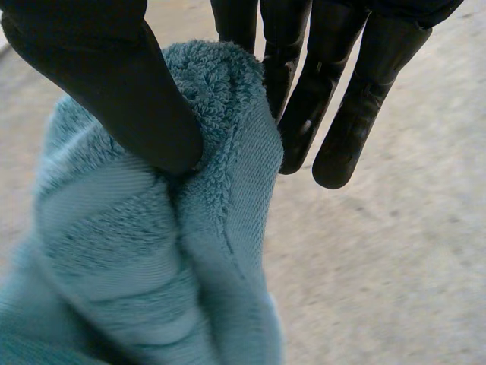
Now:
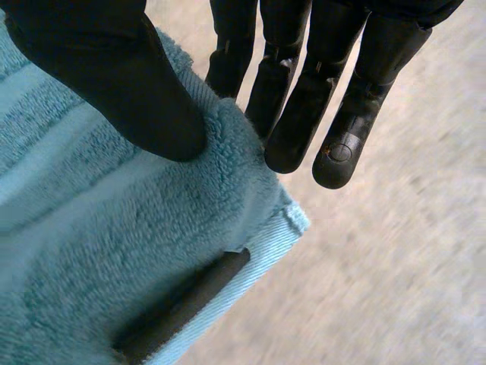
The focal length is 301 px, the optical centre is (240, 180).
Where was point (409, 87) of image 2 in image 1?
[467, 59]
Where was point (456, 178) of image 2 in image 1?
out of view
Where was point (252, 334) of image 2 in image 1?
[381, 344]
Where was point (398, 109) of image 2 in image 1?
[462, 83]
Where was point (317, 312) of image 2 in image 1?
[442, 308]
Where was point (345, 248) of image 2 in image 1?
[451, 236]
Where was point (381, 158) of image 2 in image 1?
[460, 137]
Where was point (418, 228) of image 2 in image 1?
out of view
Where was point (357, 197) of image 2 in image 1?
[446, 182]
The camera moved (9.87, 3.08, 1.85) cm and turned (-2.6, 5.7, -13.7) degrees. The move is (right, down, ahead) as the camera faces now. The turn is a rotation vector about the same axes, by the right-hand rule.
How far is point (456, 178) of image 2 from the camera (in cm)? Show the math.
In image 1: out of view, so can't triangulate
Estimated depth ≈ 58.8 cm
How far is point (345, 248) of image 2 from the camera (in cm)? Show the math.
In image 1: (451, 236)
Lens distortion: small
Without the rotation = (451, 236) rotated by (2.6, -5.7, 13.7) degrees = (392, 261)
Disparity in x = 392 - 345 = 47 px
Pixels from centre = 392 - 240 = 152 px
Depth = (focal length × move right - pixels from centre × move ahead) / disparity = (301 × 9.87 - 152 × 1.85) / 47 = (2970.87 - 281.2) / 47 = 2689.67 / 47 = 57.2 cm
